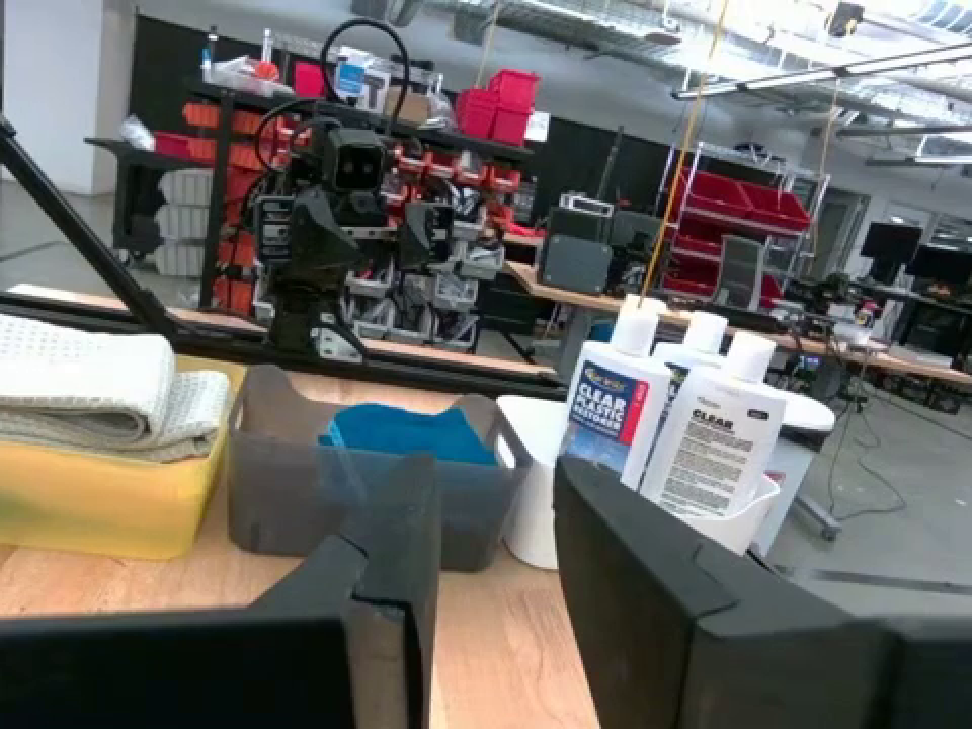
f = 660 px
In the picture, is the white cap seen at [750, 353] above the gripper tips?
Yes
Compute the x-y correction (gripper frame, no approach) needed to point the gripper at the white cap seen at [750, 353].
Right by 0.201 m, then down by 0.092 m
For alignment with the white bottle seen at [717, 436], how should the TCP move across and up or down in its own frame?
Right by 0.180 m, then down by 0.146 m
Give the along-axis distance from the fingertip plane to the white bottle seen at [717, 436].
~0.310 m
